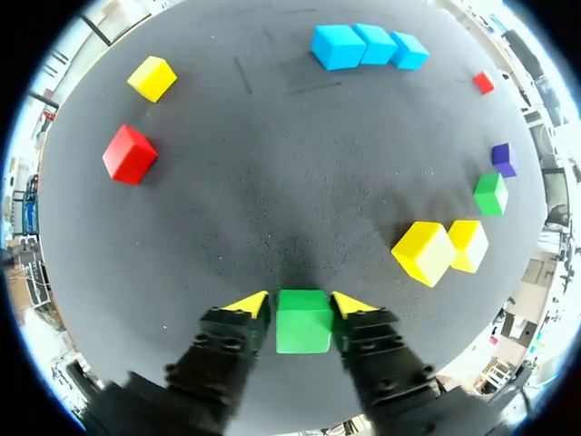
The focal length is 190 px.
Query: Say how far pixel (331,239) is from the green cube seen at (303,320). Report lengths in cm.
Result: 5 cm
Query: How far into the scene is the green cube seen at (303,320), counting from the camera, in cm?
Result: 9 cm
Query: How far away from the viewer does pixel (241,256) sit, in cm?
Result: 11 cm
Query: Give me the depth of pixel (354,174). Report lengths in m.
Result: 0.12 m
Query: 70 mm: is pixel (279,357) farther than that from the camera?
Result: yes
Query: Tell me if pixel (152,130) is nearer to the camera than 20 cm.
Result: yes
